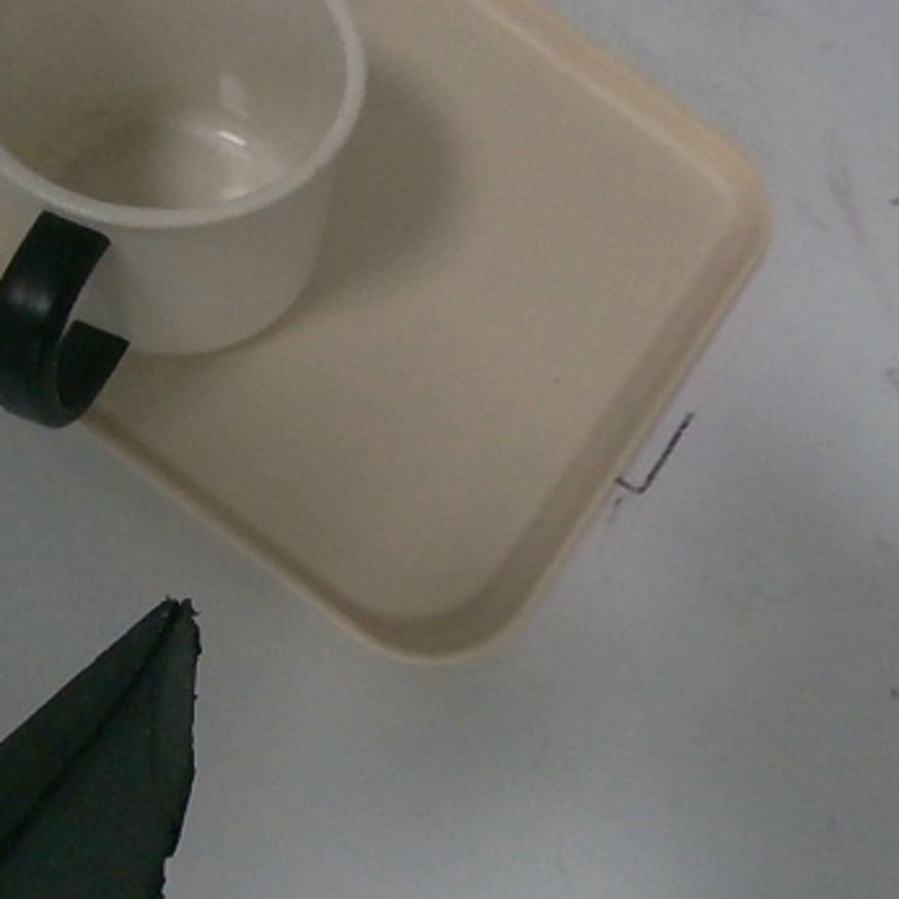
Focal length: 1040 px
Input: For the mug to end up horizontally centred in the image, which way sideways does it need to move?
Output: right
Input: right or left: which way should the handle be moved, in this photo, to come into line with the gripper?
Output: right
Input: Which direction on screen, down or up, brings the handle to the mug?
Output: up
